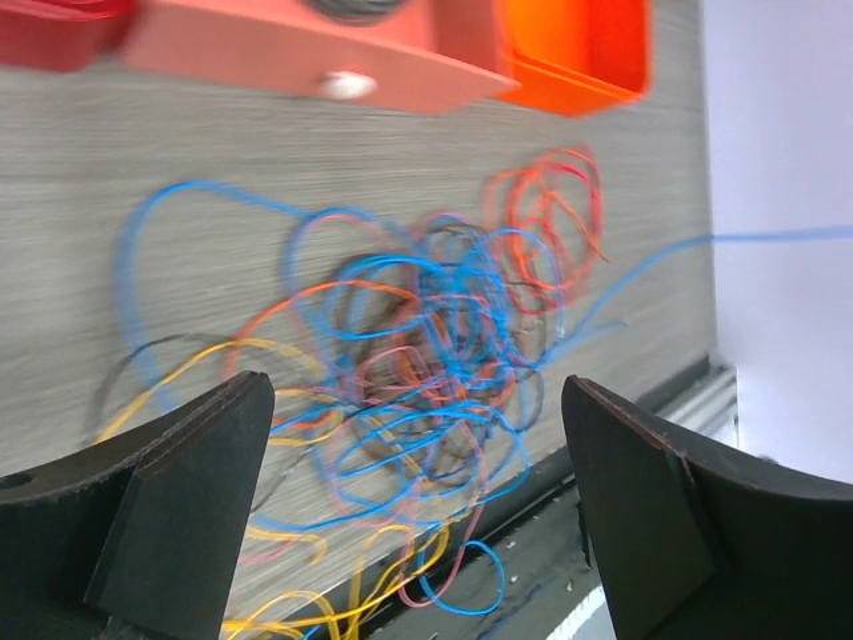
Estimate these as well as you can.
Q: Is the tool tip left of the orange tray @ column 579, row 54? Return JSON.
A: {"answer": true}
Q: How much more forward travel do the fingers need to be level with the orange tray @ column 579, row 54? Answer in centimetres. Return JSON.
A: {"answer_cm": 37.4}
